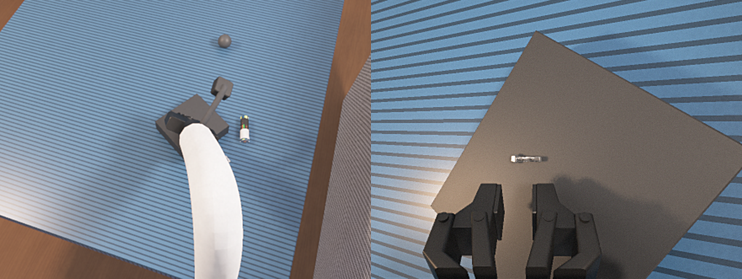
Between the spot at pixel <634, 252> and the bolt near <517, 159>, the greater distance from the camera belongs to the bolt near <517, 159>.
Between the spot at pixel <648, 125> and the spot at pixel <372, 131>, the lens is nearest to the spot at pixel <648, 125>.
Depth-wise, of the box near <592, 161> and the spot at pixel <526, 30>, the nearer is the box near <592, 161>.
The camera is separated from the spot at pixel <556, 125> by 15.2 centimeters.
